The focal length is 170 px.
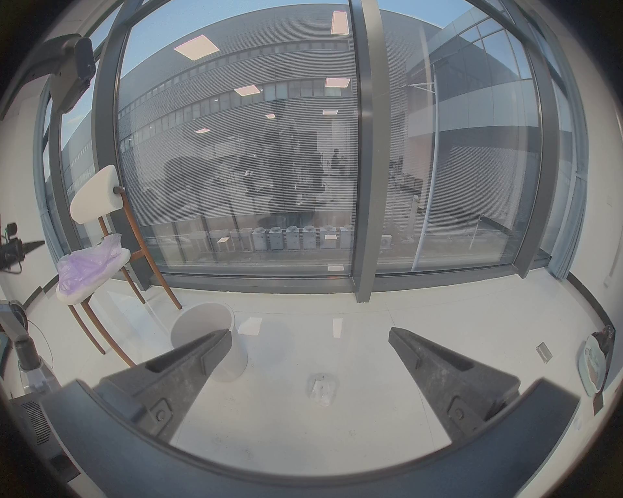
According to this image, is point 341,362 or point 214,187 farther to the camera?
point 214,187

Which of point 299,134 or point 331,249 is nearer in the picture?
point 299,134

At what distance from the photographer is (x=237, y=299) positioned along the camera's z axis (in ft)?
2.701

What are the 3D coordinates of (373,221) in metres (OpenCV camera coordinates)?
(0.239, -0.109, 0.602)

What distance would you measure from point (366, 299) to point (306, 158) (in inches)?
28.13

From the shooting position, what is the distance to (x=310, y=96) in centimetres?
52.5

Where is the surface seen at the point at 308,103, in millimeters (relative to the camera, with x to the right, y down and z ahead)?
(-6, -589, 542)

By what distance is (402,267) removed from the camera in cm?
90.5

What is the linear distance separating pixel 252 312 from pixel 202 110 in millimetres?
990

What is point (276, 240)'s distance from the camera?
0.870m

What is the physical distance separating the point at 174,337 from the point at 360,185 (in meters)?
0.850

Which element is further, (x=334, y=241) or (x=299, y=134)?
(x=334, y=241)

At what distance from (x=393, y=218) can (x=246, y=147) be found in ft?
2.516

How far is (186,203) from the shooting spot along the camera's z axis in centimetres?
78.0

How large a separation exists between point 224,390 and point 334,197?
88.8 centimetres

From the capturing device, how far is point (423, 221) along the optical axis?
774mm

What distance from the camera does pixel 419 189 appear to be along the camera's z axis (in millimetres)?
695

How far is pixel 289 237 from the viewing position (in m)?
0.859

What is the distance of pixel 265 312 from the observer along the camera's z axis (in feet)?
2.478

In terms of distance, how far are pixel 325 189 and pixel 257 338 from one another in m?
0.709

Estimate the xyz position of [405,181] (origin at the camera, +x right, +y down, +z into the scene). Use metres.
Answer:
(0.439, -0.319, 0.681)
